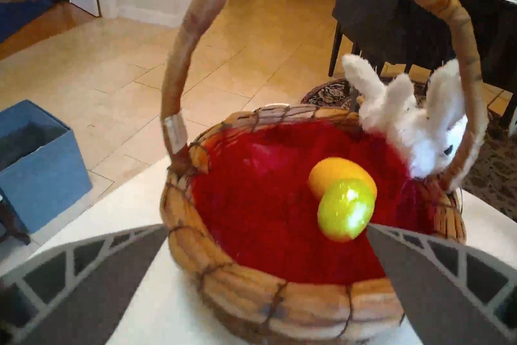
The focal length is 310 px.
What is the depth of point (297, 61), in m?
2.577
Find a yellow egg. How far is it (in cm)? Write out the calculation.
Pixel: (331, 170)
Edge pixels: (308, 178), (372, 178)
Apparent span = 372 - 308 = 64 px
Actual span ~ 4.9 cm
Distance = focal length * actual span / apparent span = 310 * 4.9 / 64 = 23.7 cm
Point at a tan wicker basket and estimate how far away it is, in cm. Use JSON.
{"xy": [311, 321], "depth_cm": 16.3}
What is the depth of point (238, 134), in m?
0.279
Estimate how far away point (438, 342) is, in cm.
7.0
